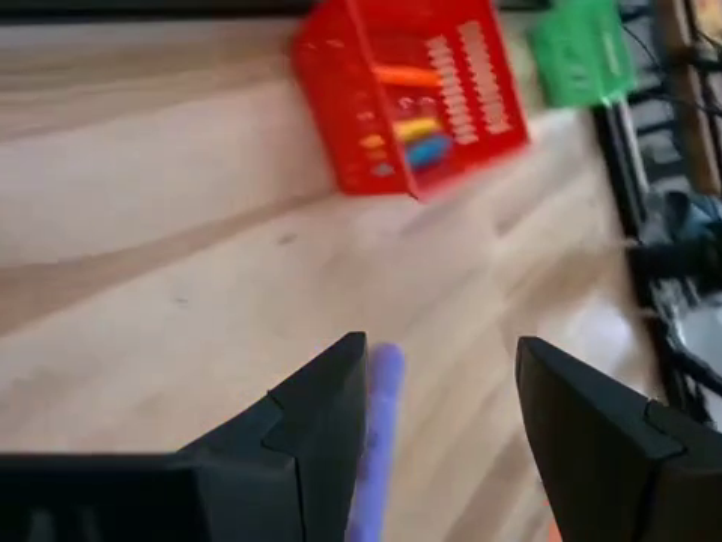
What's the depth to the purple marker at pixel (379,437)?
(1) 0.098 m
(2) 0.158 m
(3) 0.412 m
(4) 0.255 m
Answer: (4) 0.255 m
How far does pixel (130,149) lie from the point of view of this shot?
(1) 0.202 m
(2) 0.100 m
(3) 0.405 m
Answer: (1) 0.202 m
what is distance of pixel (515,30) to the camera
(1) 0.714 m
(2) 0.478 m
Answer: (2) 0.478 m
